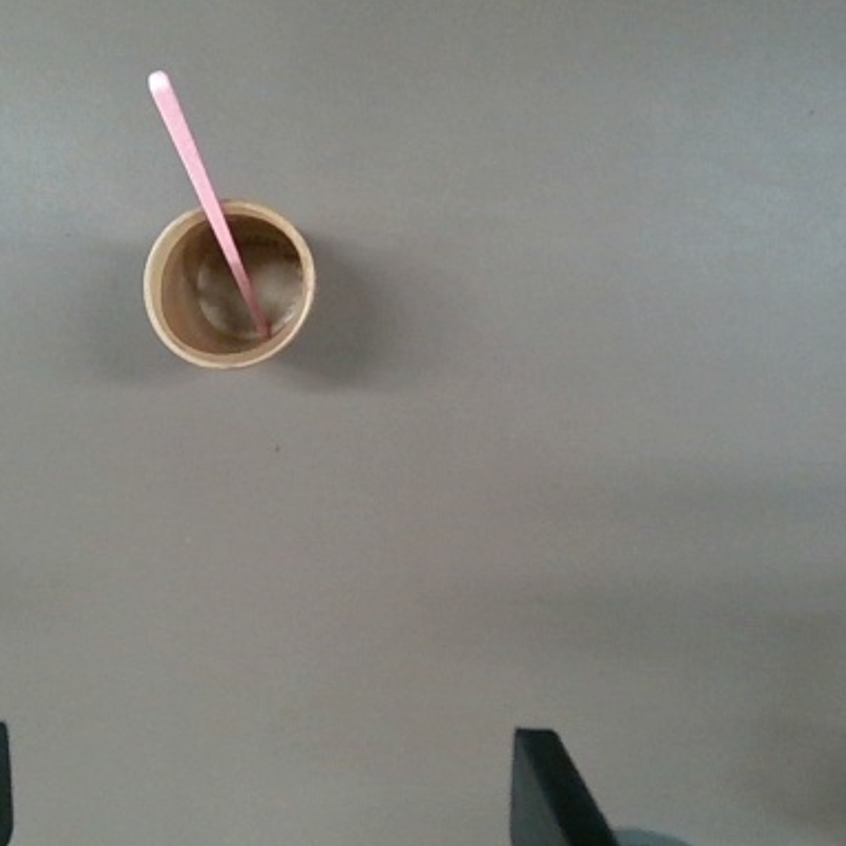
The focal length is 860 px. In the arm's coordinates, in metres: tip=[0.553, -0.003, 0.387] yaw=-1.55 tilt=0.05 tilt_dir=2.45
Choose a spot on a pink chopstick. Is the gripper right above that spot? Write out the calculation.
Pink chopstick: at (160, 85)
Where the gripper would land: (322, 437)
Error right in the image: about -0.053 m
Error up in the image: about 0.165 m
Image right, in the arm's axes = (cos(yaw), sin(yaw)) = (cos(-1.55), sin(-1.55)) = (0.021, -1.000)
Image up, in the arm's axes = (-sin(yaw), cos(yaw)) = (1.000, 0.021)
Move = error right * image right + error up * image up = -0.053 * (0.021, -1.000) + 0.165 * (1.000, 0.021) = (0.164, 0.056) m
Target = tip + move = (0.553, -0.003) + (0.164, 0.056) = (0.717, 0.053) m
Length of the move = sqrt(0.164^2 + 0.056^2) = 0.173 m
Lined up (within 0.02 m)? 0.173 >= 0.02, so no
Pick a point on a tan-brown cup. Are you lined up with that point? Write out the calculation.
Tan-brown cup: at (204, 294)
Where the gripper would land: (322, 437)
Error right in the image: about -0.070 m
Error up in the image: about 0.090 m
Image right, in the arm's axes = (cos(yaw), sin(yaw)) = (cos(-1.55), sin(-1.55)) = (0.021, -1.000)
Image up, in the arm's axes = (-sin(yaw), cos(yaw)) = (1.000, 0.021)
Move = error right * image right + error up * image up = -0.070 * (0.021, -1.000) + 0.090 * (1.000, 0.021) = (0.089, 0.072) m
Target = tip + move = (0.553, -0.003) + (0.089, 0.072) = (0.642, 0.069) m
Length of the move = sqrt(0.089^2 + 0.072^2) = 0.114 m
Lined up (within 0.02 m)? 0.114 >= 0.02, so no
